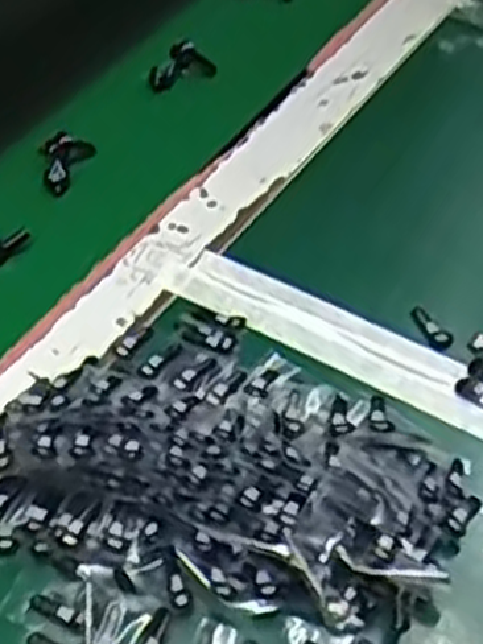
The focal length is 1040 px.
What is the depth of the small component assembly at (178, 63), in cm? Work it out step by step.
Edges: (148, 85), (215, 64)
Actual span ≈ 4.3 cm
Apparent span = √((215 − 148)² + (85 − 64)²) = 70 px
Depth = focal length × actual span / apparent span = 1040 × 4.3 / 70 = 63.9 cm
